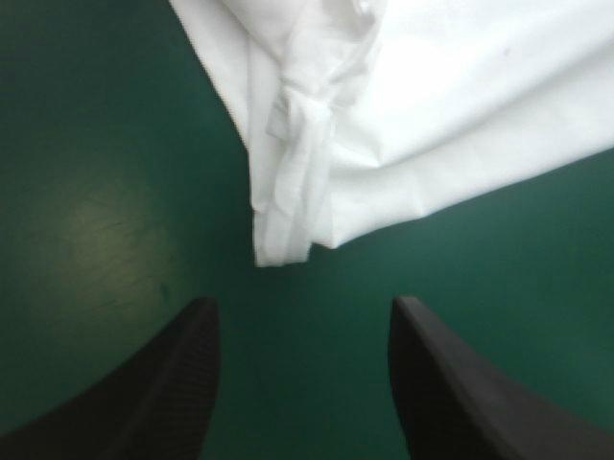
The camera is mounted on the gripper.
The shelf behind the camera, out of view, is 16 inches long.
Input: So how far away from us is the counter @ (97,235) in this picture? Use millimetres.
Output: 214 millimetres
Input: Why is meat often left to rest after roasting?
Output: Resting helps the meat hold on to its juices when it is cut.
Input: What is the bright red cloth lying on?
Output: The cloth is white, not red; it's on a dark green surface.
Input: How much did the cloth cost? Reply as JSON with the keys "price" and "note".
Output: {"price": null, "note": "The photo can't show what the cloth cost."}
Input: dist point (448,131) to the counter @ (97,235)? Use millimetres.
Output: 161 millimetres
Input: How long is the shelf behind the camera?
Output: 16 inches
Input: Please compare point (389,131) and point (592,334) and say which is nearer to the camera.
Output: Point (389,131)
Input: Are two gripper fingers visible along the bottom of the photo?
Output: Yes, two dark, blurry gripper fingers can be seen there.
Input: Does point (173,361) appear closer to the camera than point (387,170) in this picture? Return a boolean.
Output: True
